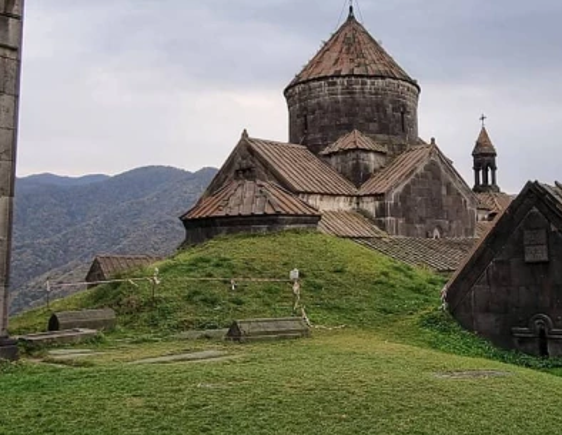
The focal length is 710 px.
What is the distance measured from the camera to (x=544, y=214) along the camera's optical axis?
1037 cm

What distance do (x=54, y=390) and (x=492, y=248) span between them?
22.5ft

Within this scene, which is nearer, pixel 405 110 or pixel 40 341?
pixel 40 341

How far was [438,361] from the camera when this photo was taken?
28.8 ft

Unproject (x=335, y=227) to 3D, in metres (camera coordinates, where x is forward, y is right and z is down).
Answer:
(20.86, 1.63, 0.29)

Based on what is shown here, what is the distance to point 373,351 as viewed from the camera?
31.6ft

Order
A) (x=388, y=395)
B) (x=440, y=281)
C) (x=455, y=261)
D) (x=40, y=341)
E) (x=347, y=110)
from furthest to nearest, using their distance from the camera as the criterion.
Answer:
1. (x=347, y=110)
2. (x=455, y=261)
3. (x=440, y=281)
4. (x=40, y=341)
5. (x=388, y=395)

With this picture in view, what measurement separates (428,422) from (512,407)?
0.95m

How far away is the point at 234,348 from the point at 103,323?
3.11 m

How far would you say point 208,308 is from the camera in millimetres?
13453

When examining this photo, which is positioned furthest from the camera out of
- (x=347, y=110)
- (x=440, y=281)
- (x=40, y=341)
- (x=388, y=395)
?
(x=347, y=110)

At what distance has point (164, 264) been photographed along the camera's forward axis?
16.5m

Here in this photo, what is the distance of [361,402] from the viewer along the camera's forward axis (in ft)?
21.2

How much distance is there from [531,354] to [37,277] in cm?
7794

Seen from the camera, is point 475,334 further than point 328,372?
Yes

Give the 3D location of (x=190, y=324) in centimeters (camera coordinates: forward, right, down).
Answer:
(1267, -151, 182)

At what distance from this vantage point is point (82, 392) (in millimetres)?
7165

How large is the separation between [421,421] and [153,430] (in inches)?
84.7

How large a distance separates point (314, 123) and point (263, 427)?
2001 centimetres

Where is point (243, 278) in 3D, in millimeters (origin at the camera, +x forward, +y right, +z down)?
(14742, -729, 1226)

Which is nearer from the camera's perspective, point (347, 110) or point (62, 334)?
point (62, 334)

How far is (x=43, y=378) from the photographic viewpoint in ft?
26.1

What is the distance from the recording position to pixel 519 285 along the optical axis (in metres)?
10.7
